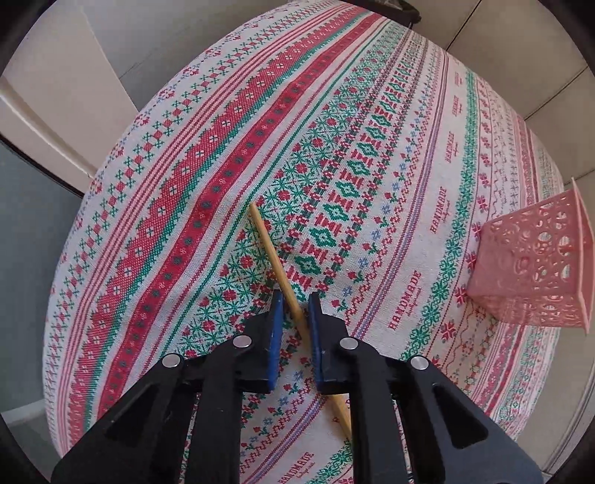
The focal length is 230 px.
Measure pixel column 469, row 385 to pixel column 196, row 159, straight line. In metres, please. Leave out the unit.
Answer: 0.26
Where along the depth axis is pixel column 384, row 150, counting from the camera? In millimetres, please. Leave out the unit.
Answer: 143
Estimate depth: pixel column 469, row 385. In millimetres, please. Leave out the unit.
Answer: 119
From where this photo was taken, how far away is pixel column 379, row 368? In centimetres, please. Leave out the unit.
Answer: 6
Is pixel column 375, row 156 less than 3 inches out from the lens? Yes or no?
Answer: No.
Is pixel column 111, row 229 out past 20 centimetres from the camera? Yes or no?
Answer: No.
